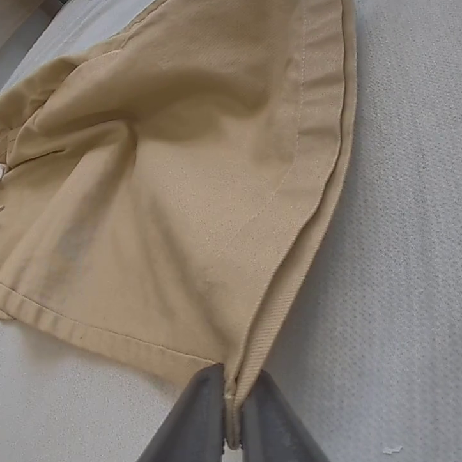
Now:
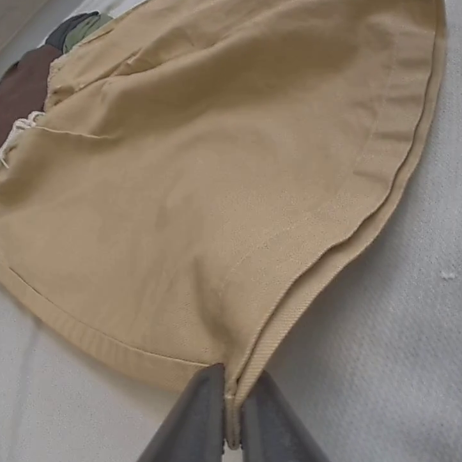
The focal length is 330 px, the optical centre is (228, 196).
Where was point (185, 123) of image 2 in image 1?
[84, 249]
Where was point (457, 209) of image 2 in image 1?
[401, 351]
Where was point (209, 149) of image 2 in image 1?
[108, 287]
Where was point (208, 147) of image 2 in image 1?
[107, 285]
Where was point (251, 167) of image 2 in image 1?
[151, 315]
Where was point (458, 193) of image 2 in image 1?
[400, 329]
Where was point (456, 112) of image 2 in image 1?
[384, 209]
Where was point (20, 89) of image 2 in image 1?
out of view
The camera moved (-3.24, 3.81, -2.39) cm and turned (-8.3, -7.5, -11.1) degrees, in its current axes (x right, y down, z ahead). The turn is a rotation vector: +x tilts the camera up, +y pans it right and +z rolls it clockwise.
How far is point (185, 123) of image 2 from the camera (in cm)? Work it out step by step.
Match in image 1: (84, 249)
Lens distortion: too large to triangulate
Depth by eye ≈ 21.4 cm
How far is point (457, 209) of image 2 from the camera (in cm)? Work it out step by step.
Match in image 1: (401, 351)
Lens distortion: too large to triangulate
Depth by eye ≈ 10.7 cm
